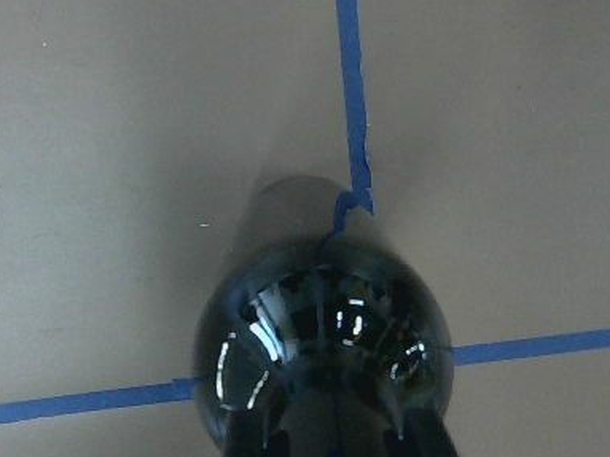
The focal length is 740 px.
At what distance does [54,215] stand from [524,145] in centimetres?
23.2

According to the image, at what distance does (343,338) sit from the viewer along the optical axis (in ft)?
0.59

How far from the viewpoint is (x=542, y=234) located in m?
0.37

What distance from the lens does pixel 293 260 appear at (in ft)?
0.65

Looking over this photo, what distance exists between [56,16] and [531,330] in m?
0.28

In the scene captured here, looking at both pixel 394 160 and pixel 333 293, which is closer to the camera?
pixel 333 293

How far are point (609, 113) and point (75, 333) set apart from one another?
0.932 ft

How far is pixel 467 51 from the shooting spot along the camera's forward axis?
0.35 metres

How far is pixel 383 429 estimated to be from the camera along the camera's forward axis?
5.92 inches

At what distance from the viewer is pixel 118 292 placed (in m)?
0.36

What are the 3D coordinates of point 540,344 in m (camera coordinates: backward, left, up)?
(-0.385, -0.120, -0.059)

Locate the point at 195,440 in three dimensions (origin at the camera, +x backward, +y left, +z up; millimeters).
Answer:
(-380, 56, -108)

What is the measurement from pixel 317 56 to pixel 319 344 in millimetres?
200

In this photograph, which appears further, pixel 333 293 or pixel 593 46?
pixel 593 46

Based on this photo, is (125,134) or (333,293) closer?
(333,293)

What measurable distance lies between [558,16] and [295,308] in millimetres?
240

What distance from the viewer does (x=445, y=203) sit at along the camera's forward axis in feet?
1.20

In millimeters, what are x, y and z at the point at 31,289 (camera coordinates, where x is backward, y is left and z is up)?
(-358, 134, -30)

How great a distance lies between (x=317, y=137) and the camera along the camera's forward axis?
0.35 metres

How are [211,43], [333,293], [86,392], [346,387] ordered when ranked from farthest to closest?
[86,392] > [211,43] > [333,293] > [346,387]

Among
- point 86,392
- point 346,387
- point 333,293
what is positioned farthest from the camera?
point 86,392

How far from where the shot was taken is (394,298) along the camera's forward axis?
0.636ft

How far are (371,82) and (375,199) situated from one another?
57 mm
